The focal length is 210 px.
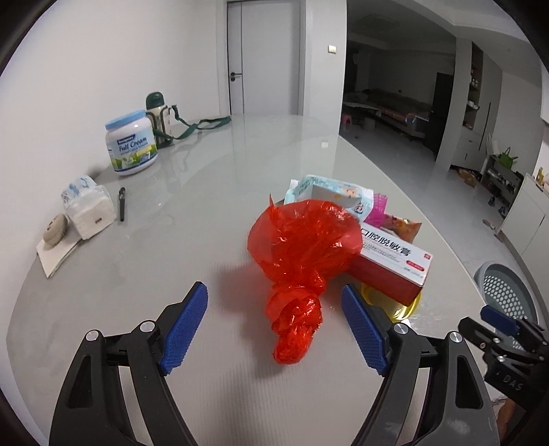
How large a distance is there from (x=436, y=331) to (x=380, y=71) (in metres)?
7.237

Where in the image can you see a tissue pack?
(89,206)

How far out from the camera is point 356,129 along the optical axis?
355.9 cm

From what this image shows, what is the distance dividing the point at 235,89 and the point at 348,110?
324.3 centimetres

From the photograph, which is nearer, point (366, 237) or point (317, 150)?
point (366, 237)

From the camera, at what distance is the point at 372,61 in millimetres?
4601

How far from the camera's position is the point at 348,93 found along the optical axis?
543.0 cm

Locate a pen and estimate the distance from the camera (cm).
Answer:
(122, 203), 35.1 cm

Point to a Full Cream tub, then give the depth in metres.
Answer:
(131, 144), 0.417 metres

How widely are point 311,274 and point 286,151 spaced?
1.466 feet

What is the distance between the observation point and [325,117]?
2029mm

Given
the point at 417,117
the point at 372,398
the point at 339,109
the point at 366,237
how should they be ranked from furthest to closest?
1. the point at 417,117
2. the point at 339,109
3. the point at 366,237
4. the point at 372,398

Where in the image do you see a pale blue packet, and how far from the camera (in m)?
(340,196), 0.226 m

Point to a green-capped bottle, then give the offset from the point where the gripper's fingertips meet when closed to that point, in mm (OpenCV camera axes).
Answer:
(158, 118), offset (-387, -403, 419)

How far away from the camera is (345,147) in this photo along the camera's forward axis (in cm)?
58.8

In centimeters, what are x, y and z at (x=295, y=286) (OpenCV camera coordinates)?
(1.7, 5.0, 17.8)

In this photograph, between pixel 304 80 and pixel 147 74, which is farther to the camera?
pixel 304 80

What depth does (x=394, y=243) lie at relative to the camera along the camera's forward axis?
0.203 metres

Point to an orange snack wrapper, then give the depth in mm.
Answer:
[401, 225], 265 mm

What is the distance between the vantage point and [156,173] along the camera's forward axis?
46.5 centimetres

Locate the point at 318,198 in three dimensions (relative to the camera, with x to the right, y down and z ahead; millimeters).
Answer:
(50, -36, 234)

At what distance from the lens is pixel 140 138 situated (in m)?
0.429

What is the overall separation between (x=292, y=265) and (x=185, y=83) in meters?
1.829
